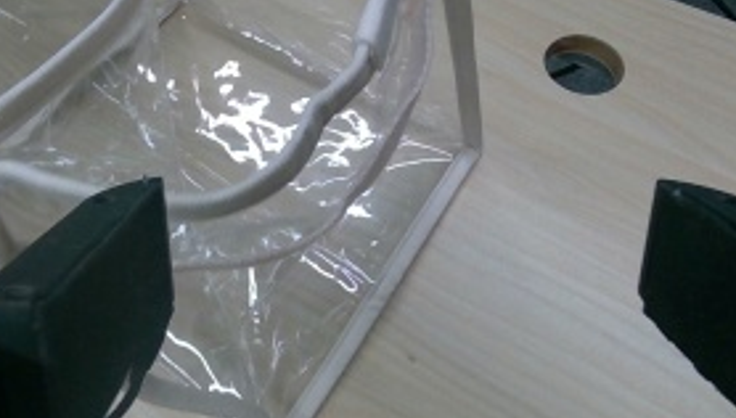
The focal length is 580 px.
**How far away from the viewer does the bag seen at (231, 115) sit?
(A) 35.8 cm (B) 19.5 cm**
A

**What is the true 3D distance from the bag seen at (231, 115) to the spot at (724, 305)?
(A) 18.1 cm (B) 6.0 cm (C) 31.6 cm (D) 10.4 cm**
C

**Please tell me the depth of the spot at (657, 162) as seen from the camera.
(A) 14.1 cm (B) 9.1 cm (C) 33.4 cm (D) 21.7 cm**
C

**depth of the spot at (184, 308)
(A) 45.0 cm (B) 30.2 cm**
B

